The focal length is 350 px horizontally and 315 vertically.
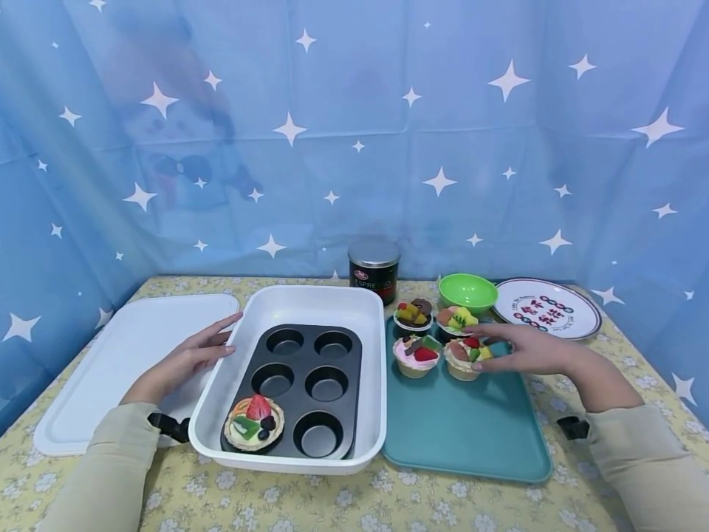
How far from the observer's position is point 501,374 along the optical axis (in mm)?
566

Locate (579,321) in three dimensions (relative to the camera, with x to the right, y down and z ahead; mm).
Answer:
(430, 117, 683)

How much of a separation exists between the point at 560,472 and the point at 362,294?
39.0 centimetres

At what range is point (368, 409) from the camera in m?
0.526

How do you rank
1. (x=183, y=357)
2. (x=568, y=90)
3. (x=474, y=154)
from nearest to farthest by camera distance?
(x=183, y=357)
(x=568, y=90)
(x=474, y=154)

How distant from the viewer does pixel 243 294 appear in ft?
2.467

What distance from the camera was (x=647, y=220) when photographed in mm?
628

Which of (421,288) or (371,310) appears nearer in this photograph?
(371,310)

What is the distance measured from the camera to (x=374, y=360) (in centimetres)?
59.0

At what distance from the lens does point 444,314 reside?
620mm

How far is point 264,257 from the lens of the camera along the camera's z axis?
79.4cm

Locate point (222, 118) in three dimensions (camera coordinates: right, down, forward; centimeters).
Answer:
(-24.6, -30.5, 64.0)

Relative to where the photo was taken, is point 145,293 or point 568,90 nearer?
point 568,90

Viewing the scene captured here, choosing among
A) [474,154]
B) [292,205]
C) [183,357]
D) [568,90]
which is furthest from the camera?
[292,205]

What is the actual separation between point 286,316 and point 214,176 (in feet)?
1.155

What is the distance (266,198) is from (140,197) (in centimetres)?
24.4

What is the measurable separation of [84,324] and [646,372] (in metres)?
0.997

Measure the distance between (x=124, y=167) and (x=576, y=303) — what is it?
940mm

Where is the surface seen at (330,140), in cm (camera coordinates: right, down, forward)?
(-4.6, -26.1, 65.2)

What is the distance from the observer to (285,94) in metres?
0.601

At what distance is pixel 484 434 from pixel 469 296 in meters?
0.297

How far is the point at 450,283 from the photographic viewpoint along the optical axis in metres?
0.717

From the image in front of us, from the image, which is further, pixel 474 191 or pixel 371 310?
pixel 474 191
